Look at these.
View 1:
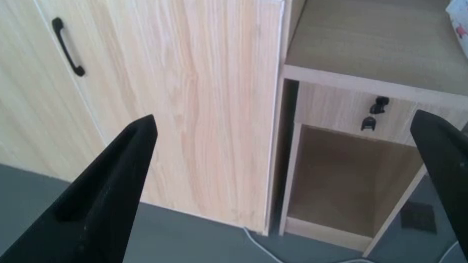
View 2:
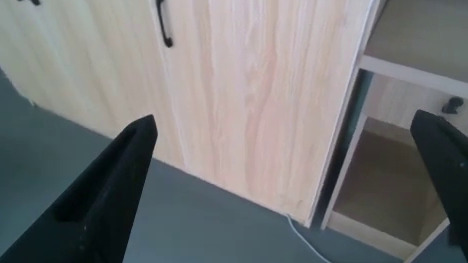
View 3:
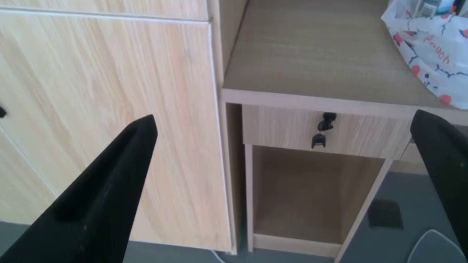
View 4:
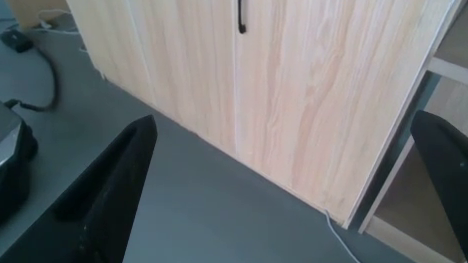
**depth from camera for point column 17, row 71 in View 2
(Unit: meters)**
approximately 1.20 metres

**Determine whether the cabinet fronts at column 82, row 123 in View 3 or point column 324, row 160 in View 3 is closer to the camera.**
the cabinet fronts at column 82, row 123 in View 3

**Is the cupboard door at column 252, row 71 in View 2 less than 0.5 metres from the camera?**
no

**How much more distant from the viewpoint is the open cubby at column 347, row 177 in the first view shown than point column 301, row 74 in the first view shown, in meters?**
approximately 0.50 metres

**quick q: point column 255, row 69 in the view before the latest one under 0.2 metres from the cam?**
no

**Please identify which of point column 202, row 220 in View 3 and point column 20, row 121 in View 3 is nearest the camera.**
point column 20, row 121 in View 3

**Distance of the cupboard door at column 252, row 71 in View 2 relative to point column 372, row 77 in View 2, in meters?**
approximately 0.24 metres

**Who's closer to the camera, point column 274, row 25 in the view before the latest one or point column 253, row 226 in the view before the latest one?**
point column 274, row 25 in the view before the latest one

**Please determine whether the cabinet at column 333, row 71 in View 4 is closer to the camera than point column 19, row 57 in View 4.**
yes

